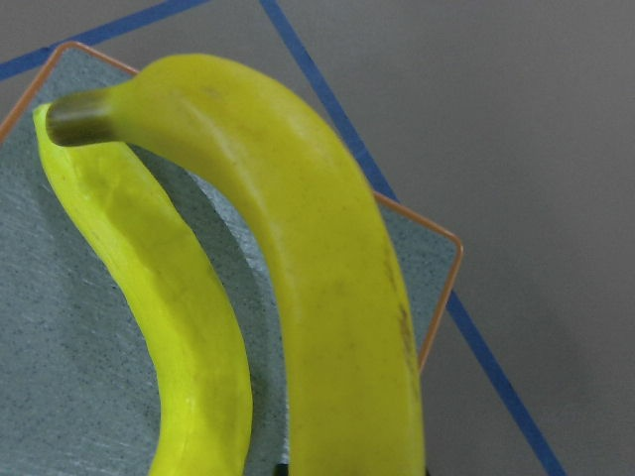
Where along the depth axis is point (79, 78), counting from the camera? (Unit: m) 0.208 metres.
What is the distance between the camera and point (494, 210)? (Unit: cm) 29.8 centimetres.
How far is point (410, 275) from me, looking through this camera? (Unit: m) 0.220 metres.
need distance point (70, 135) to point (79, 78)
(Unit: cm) 8.5 centimetres.
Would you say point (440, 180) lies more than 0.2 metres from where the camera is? Yes.
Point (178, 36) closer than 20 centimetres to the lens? No.
